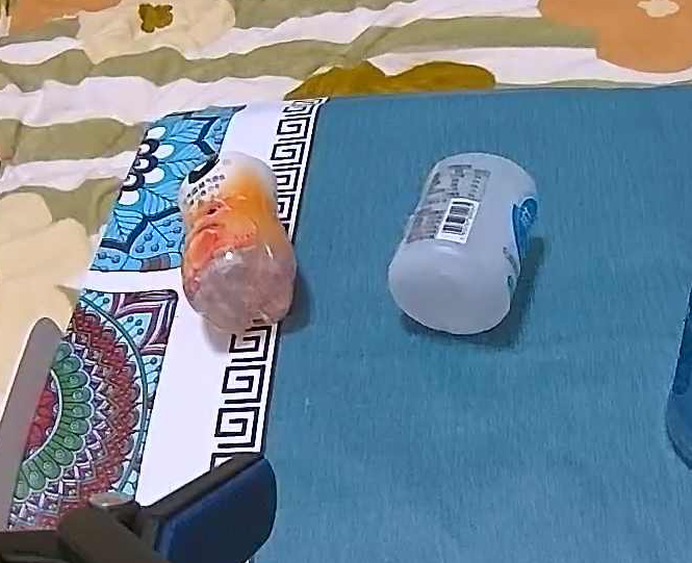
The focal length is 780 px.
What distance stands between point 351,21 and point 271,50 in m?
0.11

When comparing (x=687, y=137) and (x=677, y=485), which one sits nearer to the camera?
(x=677, y=485)

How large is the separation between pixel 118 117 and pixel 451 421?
700mm

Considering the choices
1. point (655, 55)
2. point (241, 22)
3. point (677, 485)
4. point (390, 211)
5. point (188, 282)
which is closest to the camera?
point (677, 485)

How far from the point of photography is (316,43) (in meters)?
0.95

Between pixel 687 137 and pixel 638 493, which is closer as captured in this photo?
pixel 638 493

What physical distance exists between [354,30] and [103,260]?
0.59 m

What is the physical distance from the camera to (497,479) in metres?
0.34

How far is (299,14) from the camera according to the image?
1.01 meters

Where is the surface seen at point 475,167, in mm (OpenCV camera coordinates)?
(64, -57, 381)

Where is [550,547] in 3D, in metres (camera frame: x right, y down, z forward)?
(0.084, 0.114, 0.309)

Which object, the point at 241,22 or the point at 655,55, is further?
the point at 241,22

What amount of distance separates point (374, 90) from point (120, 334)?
1.706 ft

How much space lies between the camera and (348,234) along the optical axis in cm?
45.0

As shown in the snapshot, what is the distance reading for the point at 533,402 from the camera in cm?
35.6

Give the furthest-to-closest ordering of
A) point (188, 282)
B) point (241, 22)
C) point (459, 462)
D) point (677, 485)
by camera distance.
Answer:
point (241, 22)
point (188, 282)
point (459, 462)
point (677, 485)

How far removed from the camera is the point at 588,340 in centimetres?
37.2

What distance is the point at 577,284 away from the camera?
15.56 inches

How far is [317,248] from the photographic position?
44.7 cm

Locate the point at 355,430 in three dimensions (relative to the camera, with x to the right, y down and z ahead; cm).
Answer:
(0.3, 7.1, 36.7)

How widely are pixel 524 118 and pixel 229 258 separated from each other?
230 millimetres

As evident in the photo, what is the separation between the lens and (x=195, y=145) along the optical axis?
0.54 meters

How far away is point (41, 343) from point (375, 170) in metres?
0.23
